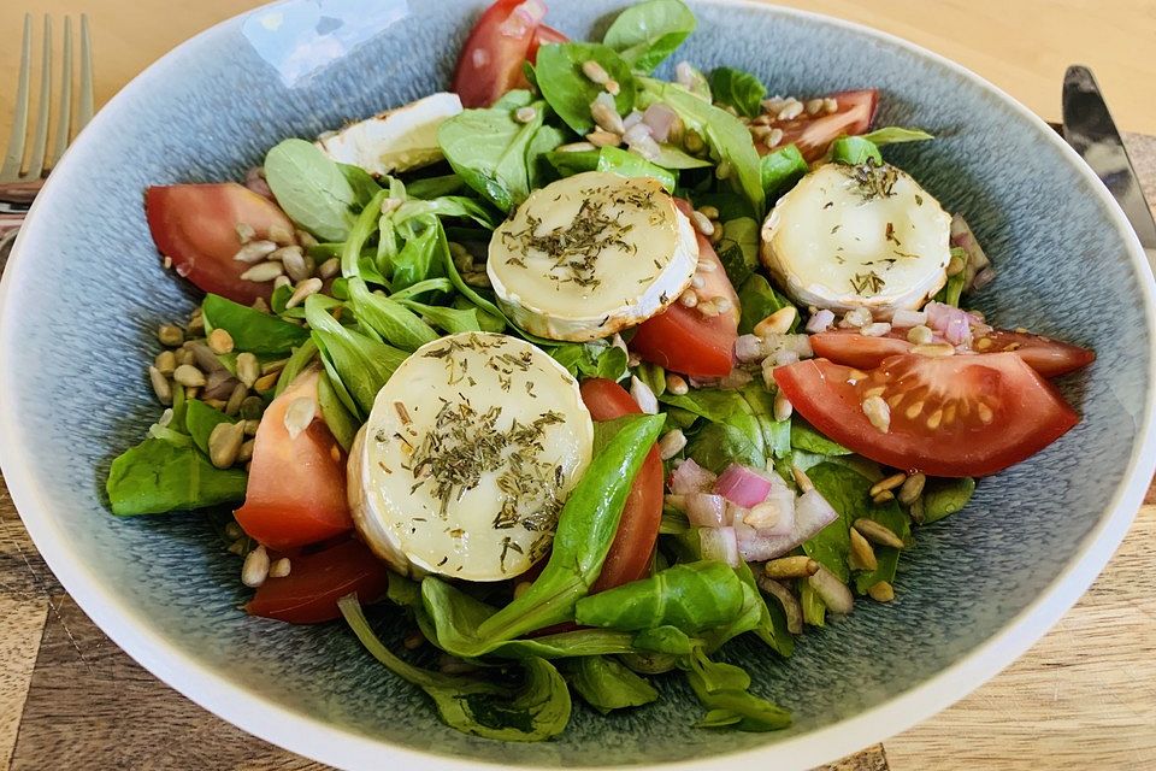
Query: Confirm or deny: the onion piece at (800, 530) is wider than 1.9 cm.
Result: No
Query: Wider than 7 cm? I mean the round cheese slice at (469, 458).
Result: No
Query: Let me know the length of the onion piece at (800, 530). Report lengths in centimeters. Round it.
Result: The real-world length of the onion piece at (800, 530) comes to approximately 2 cm.
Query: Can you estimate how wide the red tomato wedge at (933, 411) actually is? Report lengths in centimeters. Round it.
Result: The breadth of the red tomato wedge at (933, 411) is about 2 cm.
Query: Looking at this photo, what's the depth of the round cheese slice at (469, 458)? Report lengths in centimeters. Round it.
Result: Looking through the camera, the round cheese slice at (469, 458) is about 20 cm away.
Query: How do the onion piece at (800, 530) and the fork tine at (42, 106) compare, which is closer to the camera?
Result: The onion piece at (800, 530) and the fork tine at (42, 106) differ in depth, and the closer of them is the onion piece.
